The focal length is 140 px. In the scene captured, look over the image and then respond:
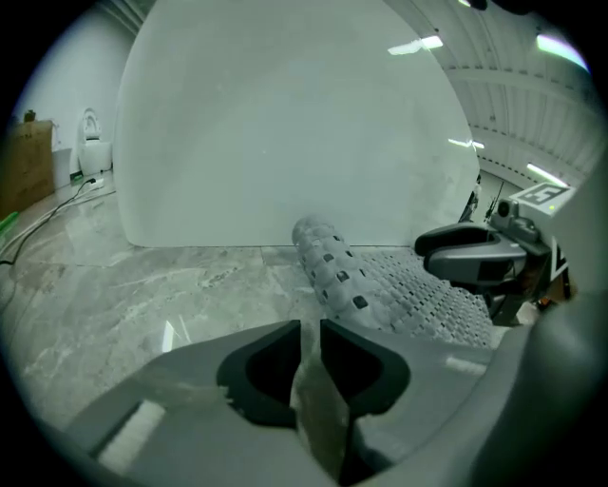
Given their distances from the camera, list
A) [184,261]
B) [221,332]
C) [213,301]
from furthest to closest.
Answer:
[184,261]
[213,301]
[221,332]

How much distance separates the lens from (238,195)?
18.9 centimetres

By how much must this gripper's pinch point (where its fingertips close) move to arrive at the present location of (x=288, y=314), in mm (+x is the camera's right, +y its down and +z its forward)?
(-28, 20, 33)

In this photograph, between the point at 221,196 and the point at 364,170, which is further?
the point at 364,170

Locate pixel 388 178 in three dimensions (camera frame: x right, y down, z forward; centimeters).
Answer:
(17.8, -14.7, 27.4)

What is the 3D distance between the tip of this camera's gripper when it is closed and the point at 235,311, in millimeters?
83

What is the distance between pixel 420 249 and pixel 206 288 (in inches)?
9.90

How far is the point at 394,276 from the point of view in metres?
0.261

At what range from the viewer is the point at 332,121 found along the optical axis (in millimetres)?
174

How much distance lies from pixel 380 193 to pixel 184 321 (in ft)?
1.261

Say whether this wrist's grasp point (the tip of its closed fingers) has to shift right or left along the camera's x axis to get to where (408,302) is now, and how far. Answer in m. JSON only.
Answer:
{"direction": "right", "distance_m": 0.160}

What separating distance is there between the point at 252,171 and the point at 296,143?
75 millimetres

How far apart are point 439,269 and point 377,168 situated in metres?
0.232

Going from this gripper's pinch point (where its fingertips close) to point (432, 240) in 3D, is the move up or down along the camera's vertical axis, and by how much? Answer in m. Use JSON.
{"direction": "up", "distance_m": 0.059}

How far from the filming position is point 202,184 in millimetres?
160

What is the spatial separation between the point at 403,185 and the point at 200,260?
0.441 metres

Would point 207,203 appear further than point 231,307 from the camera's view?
Yes

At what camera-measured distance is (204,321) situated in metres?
0.109

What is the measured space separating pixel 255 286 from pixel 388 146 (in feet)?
1.111

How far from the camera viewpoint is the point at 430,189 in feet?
1.168

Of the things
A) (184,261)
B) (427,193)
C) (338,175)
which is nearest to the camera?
(184,261)

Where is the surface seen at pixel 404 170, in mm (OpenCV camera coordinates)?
(229, -176, 278)

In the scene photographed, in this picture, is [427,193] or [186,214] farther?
[427,193]

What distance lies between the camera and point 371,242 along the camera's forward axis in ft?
1.208

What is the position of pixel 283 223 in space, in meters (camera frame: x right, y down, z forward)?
(-0.040, -0.038, 0.241)

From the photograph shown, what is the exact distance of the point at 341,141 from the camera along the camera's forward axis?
0.197 meters

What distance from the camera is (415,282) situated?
257mm
